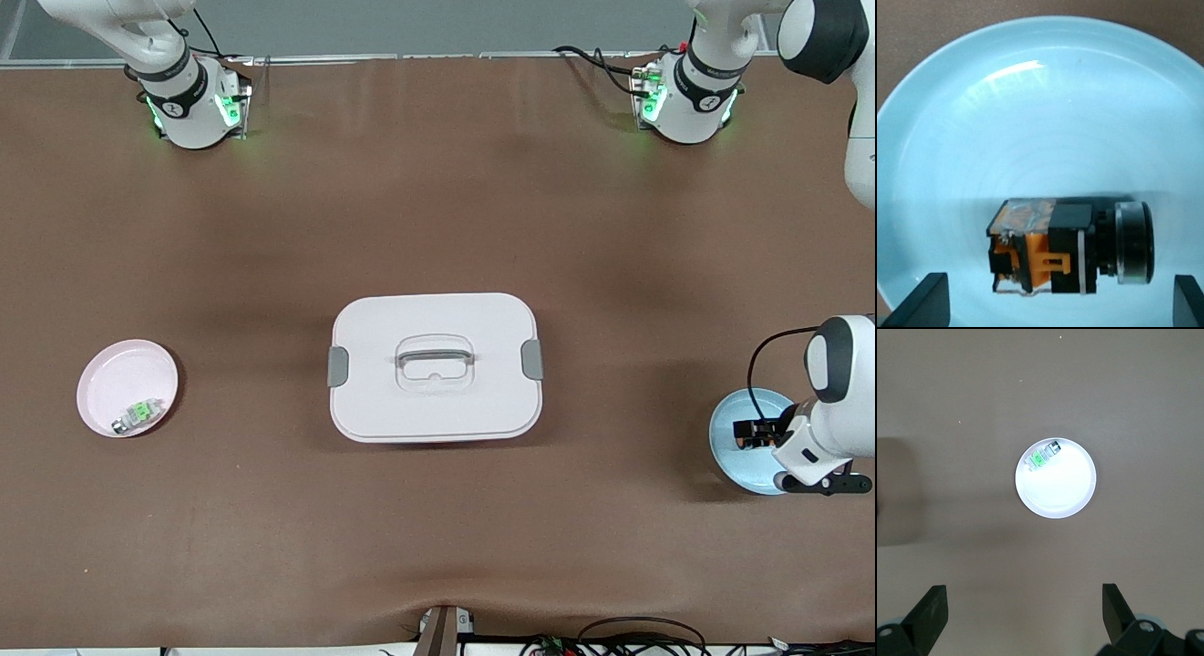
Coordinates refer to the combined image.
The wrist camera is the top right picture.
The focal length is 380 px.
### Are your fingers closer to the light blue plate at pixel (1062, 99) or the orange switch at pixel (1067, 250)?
Looks like the orange switch.

